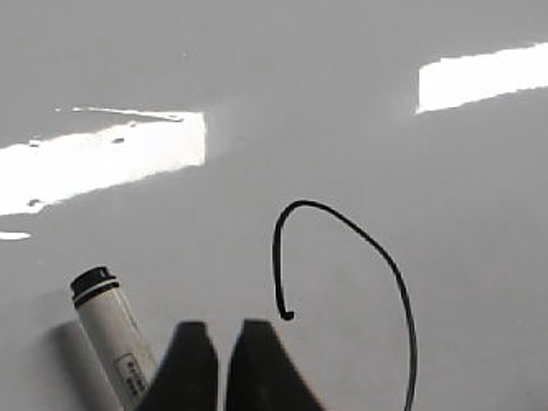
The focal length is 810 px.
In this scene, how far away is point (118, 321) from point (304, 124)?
0.452 feet

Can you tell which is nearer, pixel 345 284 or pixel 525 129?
pixel 345 284

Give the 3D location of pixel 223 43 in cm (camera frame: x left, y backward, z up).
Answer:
(2.2, -35.2, 7.1)

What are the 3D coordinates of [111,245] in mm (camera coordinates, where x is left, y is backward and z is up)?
(57, -281, -14)

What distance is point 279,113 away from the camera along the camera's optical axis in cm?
34.8

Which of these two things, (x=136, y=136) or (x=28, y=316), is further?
(x=136, y=136)

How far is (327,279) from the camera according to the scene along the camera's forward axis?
318 mm

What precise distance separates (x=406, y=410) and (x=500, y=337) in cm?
6.3

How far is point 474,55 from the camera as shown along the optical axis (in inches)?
17.06

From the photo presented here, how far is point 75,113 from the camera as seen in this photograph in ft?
0.983

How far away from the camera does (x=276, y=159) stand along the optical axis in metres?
0.335

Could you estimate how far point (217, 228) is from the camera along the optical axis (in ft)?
1.002

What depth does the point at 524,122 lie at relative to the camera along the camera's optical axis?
42.5 cm

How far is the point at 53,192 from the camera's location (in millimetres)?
280

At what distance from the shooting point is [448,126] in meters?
0.396

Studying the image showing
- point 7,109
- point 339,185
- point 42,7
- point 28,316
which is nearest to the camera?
point 28,316

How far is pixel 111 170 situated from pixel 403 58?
177mm

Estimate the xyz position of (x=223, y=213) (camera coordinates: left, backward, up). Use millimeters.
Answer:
(19, -310, -3)

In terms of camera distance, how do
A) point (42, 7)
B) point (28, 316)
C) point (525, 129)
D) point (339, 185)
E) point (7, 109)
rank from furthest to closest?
point (525, 129)
point (339, 185)
point (42, 7)
point (7, 109)
point (28, 316)

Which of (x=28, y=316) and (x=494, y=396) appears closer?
(x=28, y=316)

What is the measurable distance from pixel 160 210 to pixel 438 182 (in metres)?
0.139

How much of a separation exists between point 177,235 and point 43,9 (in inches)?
4.21

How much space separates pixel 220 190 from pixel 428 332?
9.9cm
